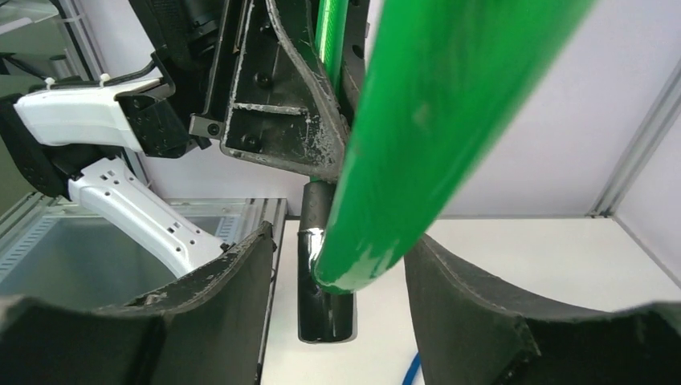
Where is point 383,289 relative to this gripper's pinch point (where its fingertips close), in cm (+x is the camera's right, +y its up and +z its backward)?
(7.0, -14.8, -43.8)

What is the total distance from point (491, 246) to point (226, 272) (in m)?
0.67

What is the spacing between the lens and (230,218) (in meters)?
0.72

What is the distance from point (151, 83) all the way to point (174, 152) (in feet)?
0.18

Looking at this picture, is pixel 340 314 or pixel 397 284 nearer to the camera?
pixel 340 314

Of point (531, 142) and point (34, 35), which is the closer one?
point (34, 35)

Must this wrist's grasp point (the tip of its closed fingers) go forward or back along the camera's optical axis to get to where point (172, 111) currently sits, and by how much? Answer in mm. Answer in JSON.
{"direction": "forward", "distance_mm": 105}

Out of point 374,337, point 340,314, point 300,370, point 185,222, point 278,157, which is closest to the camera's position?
point 340,314

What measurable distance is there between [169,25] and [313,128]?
16.2 centimetres

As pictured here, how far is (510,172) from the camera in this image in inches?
28.95

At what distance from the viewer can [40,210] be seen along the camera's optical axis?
2.391ft

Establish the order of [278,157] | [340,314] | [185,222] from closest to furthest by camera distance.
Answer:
[340,314] < [278,157] < [185,222]

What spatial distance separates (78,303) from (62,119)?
1.201 ft

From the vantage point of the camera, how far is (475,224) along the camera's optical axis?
72.1 centimetres

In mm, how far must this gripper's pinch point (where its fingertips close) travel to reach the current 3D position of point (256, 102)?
69

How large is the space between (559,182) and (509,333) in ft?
2.72

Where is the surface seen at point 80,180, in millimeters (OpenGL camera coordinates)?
(-299, 14, -390)

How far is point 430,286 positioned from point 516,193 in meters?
0.76

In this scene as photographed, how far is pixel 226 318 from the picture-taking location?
82 mm

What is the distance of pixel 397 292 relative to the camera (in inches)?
22.97

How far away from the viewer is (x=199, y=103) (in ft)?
0.87

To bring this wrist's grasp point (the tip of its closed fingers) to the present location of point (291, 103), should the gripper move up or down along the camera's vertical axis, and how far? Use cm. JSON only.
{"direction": "up", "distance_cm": 5.4}

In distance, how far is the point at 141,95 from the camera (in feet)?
0.87

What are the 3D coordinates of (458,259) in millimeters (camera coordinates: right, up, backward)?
(35, -20, -104)

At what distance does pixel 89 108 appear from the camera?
0.31 meters

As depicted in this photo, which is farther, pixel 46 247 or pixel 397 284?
pixel 46 247

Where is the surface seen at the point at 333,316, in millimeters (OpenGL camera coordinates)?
(-3, -42, -117)
